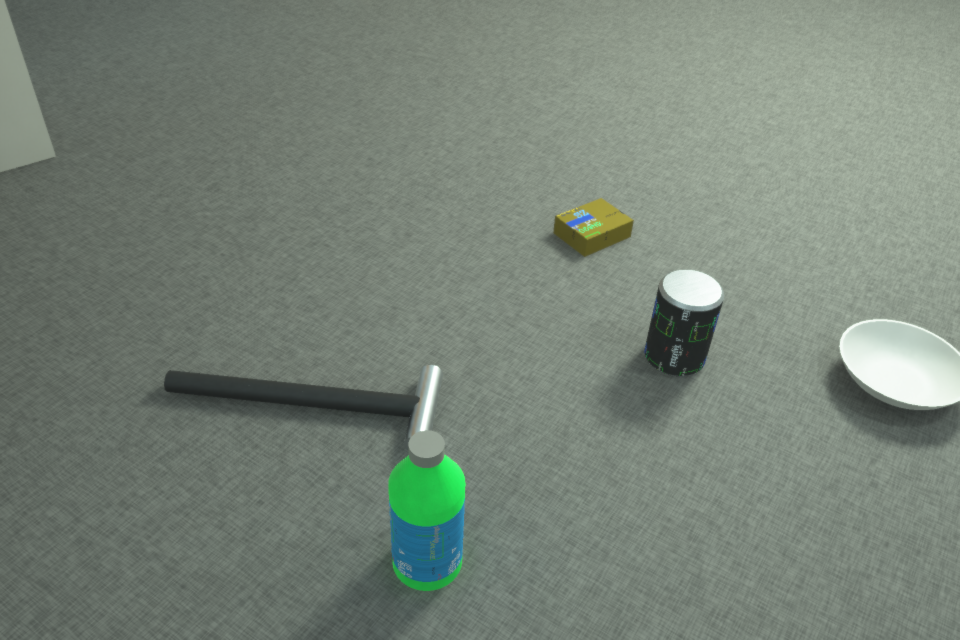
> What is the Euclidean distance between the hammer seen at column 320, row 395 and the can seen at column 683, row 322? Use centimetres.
Best guess: 41.4 centimeters.
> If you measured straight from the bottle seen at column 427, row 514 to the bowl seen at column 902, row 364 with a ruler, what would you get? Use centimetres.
Roughly 66.0 centimeters in a straight line.
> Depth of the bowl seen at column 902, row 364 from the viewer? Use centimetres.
104.0 centimeters.
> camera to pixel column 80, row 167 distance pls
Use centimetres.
Roughly 131.8 centimeters.
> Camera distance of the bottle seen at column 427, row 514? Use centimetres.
I'd say 71.1 centimeters.
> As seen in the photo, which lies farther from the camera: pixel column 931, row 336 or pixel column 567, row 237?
My answer is pixel column 567, row 237.
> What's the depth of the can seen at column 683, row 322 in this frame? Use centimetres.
95.6 centimeters from the camera.
